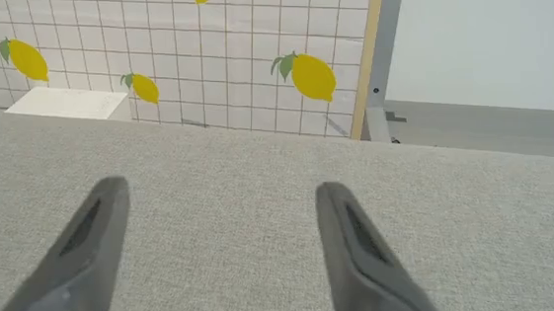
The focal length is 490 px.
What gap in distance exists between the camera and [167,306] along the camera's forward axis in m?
0.26

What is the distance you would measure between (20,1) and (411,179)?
0.83m

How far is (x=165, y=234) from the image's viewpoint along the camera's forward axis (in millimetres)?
305

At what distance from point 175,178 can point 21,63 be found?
77.2 cm

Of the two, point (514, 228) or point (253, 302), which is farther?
point (514, 228)

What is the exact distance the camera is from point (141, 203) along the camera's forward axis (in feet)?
1.08

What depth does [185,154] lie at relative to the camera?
1.285 ft

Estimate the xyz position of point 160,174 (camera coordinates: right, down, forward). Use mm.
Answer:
(-88, 14, 364)

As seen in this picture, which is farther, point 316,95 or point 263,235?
point 316,95

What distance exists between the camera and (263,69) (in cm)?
90.5

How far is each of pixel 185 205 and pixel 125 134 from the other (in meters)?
0.13

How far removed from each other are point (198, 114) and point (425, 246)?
2.328 ft

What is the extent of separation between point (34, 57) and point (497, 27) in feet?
3.02

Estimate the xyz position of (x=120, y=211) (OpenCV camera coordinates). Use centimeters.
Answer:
(-3.2, 1.2, 9.9)

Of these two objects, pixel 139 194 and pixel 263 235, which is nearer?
pixel 263 235

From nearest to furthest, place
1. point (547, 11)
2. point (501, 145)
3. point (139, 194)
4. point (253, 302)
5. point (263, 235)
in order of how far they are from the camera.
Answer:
point (253, 302), point (263, 235), point (139, 194), point (547, 11), point (501, 145)

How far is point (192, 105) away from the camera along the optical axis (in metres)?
0.96

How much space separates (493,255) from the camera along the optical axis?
1.021 ft

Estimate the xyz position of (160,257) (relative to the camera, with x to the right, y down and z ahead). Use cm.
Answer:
(-6.9, 6.1, 28.7)

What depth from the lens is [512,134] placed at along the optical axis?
3.693 ft

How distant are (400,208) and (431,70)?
2.576 ft

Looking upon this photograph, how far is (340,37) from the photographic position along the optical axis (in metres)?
0.86

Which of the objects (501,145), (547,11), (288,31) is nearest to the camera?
(288,31)
